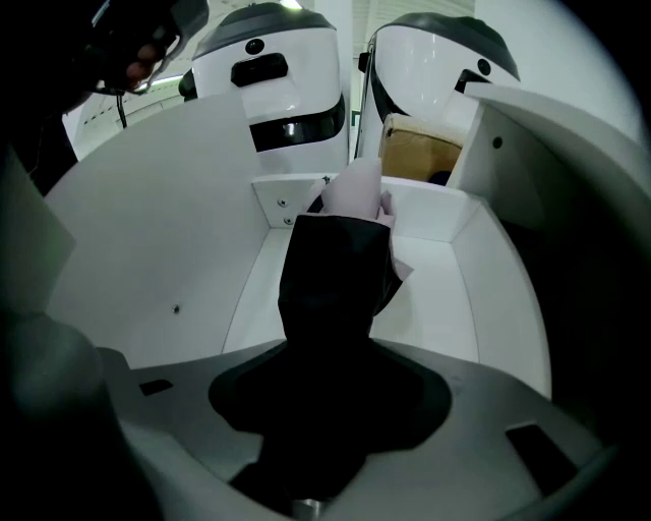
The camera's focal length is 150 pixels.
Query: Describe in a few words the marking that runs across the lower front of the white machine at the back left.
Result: a glossy black band
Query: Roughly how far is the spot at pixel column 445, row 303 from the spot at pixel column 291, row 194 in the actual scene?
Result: The segment joining the spot at pixel column 445, row 303 and the spot at pixel column 291, row 194 has a length of 237 mm.
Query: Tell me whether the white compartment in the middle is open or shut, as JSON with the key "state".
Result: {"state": "open"}
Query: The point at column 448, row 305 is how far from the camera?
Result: From where the picture was taken, the point at column 448, row 305 is about 156 mm away.
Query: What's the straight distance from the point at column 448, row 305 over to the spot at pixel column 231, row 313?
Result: The straight-line distance between the point at column 448, row 305 and the spot at pixel column 231, row 313 is 263 mm.
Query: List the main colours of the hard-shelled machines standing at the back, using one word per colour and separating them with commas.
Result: white, black
